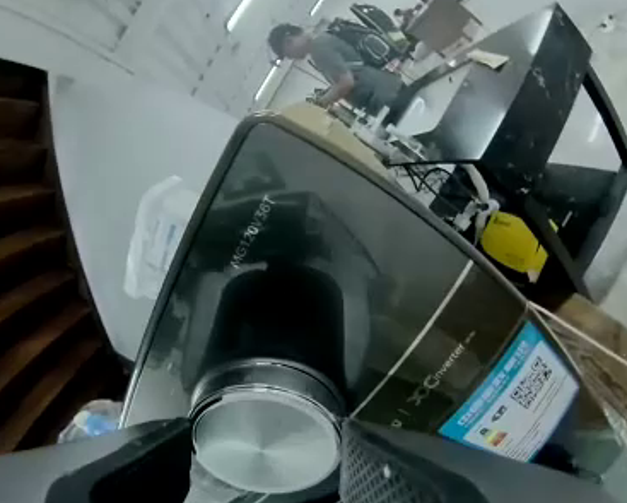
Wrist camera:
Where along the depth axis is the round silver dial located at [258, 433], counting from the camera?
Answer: 0.074 m.
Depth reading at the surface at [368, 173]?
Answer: 0.085 m.
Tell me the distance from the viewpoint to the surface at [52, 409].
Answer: 0.844 m.
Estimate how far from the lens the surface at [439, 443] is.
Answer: 0.062 m.
